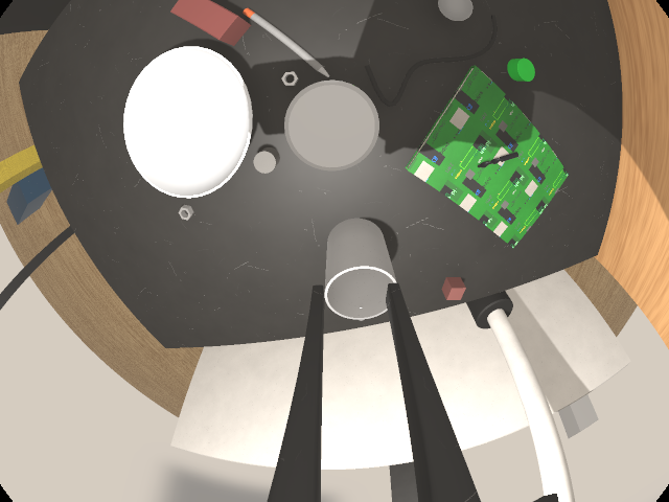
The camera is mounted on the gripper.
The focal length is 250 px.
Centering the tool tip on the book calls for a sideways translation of 18.2 centimetres right.
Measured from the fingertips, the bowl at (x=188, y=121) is 29.9 centimetres away.
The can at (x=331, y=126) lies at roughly 17.6 centimetres from the camera.
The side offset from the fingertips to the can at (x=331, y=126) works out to 1.2 centimetres left.
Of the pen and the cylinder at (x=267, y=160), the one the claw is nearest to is the cylinder.
